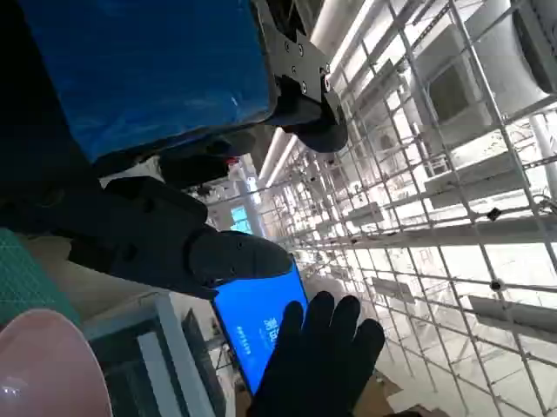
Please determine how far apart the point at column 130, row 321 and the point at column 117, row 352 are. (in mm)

102 millimeters

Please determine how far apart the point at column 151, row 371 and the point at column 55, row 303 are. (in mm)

709 millimeters

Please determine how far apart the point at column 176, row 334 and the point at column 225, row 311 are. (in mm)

180 millimeters

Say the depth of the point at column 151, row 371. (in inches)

43.2 inches

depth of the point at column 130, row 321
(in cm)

114.4 centimeters

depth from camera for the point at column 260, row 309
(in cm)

118.4 centimeters

